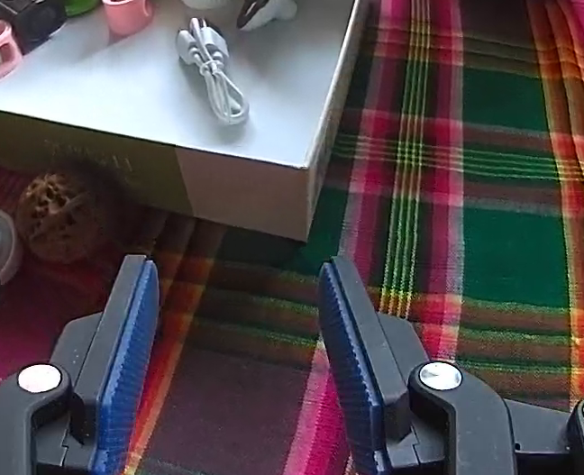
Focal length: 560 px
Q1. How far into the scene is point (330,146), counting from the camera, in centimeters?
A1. Maybe 18.4 cm.

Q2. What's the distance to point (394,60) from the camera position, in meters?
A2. Maybe 0.223 m.

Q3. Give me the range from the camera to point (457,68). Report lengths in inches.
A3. It's about 8.7 in away.

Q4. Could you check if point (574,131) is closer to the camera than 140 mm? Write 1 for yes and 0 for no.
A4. 0

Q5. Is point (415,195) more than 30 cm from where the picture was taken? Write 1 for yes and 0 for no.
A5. 0

